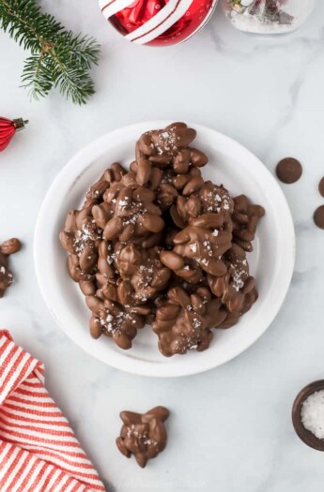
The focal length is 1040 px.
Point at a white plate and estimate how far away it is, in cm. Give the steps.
Pixel: (146, 342)
Opposite edges: (35, 261), (294, 243)
Apparent size = √((294 - 35)² + (261 - 243)²) = 260 px
Real size ≈ 21.5 cm
Depth = focal length × real size / apparent size = 1040 × 21.5 / 260 = 86.0 cm
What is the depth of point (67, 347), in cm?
89.6
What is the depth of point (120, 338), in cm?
82.7
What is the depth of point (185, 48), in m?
0.875
